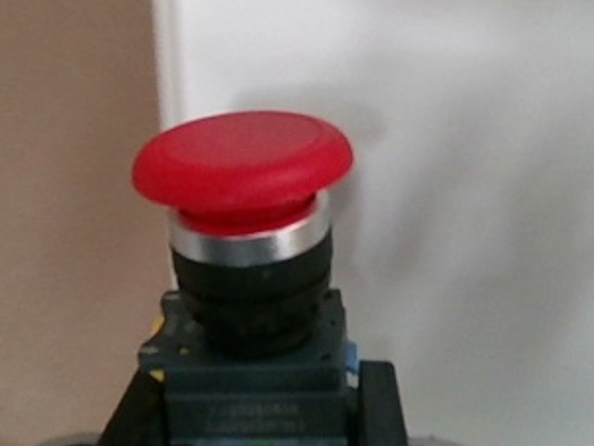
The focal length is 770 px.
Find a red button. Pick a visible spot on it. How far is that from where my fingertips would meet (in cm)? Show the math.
Where the fingertips would meet: pixel (271, 407), depth ≈ 16.4 cm
Red button: pixel (240, 173), depth ≈ 12.6 cm
Ahead = object depth − fingertip depth = 12.6 − 16.4 = -3.8 cm
Right of the fingertips ≈ -0.3 cm
Down from the fingertips ≈ -5.2 cm
Distance = √(ahead² + right² + down²) = √((-3.8)² + (-0.3)² + (-5.2)²) = 6.4 cm
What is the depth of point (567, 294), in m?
0.191
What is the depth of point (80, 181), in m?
0.345
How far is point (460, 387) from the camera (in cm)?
20.4
